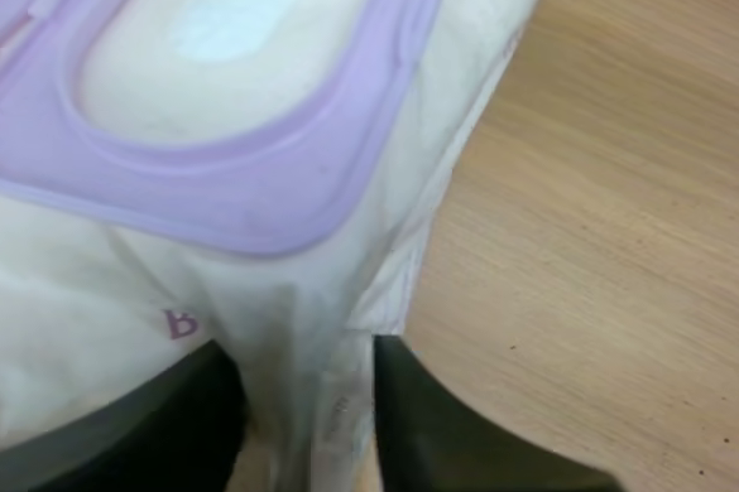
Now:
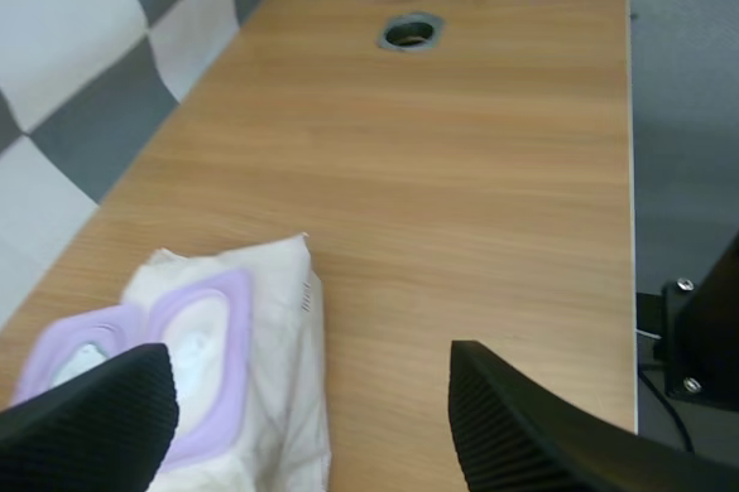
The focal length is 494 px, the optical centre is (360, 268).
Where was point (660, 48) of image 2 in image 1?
out of view
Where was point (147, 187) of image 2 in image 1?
out of view
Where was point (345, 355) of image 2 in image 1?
[525, 121]
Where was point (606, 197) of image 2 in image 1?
out of view
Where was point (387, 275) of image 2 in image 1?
[595, 31]
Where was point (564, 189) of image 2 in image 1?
out of view
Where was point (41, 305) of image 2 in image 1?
out of view
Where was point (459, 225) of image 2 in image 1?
[704, 0]
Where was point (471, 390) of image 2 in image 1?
on the gripper
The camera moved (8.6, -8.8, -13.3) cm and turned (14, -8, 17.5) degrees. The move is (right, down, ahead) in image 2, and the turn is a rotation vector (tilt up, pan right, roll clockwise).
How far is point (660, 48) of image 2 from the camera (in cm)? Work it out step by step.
Match in image 1: out of view, so can't triangulate
Estimated depth ≈ 54.2 cm
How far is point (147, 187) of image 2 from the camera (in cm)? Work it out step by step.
Match in image 1: out of view, so can't triangulate
Estimated depth ≈ 44.6 cm
